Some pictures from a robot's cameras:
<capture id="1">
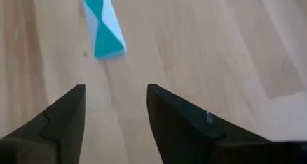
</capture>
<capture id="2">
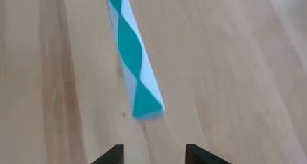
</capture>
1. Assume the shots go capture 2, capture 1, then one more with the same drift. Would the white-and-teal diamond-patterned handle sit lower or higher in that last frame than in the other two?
higher
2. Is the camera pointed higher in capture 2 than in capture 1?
yes
